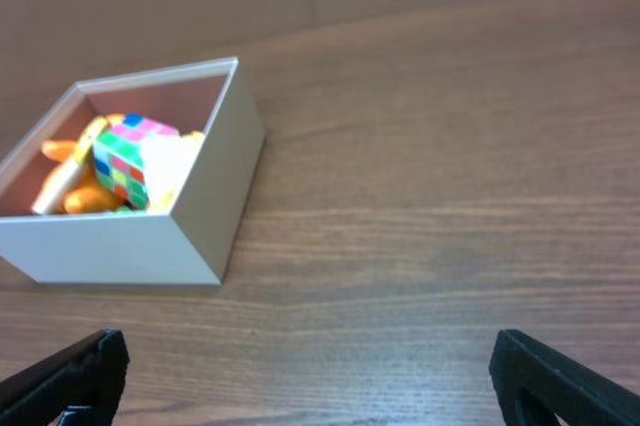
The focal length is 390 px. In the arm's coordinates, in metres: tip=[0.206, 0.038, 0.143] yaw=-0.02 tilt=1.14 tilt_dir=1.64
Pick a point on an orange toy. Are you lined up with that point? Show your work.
Orange toy: at (89, 199)
Spot straight below the gripper: below the image
Error right in the image ≈ -0.216 m
Error up in the image ≈ 0.189 m
Image right, in the arm's axes = (cos(yaw), sin(yaw)) = (cos(-0.02), sin(-0.02)) = (1.000, -0.020)
Image up, in the arm's axes = (-sin(yaw), cos(yaw)) = (0.020, 1.000)
Move = error right × image right + error up × image up = -0.216 × (1.000, -0.020) + 0.189 × (0.020, 1.000) = (-0.212, 0.193) m
New position = tip + move = (0.206, 0.038) + (-0.212, 0.193) = (-0.006, 0.231) m
Length of the move = √((-0.212)² + 0.193²) = 0.287 m
Lined up (within 0.02 m)? 0.287 ≥ 0.02, so no
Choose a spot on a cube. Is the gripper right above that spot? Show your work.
Cube: at (119, 165)
Spot straight below the gripper: below the image
Error right in the image ≈ -0.180 m
Error up in the image ≈ 0.204 m
Image right, in the arm's axes = (cos(yaw), sin(yaw)) = (cos(-0.02), sin(-0.02)) = (1.000, -0.020)
Image up, in the arm's axes = (-sin(yaw), cos(yaw)) = (0.020, 1.000)
Move = error right × image right + error up × image up = -0.180 × (1.000, -0.020) + 0.204 × (0.020, 1.000) = (-0.176, 0.208) m
New position = tip + move = (0.206, 0.038) + (-0.176, 0.208) = (0.030, 0.246) m
Length of the move = √((-0.176)² + 0.208²) = 0.272 m
Lined up (within 0.02 m)? 0.272 ≥ 0.02, so no
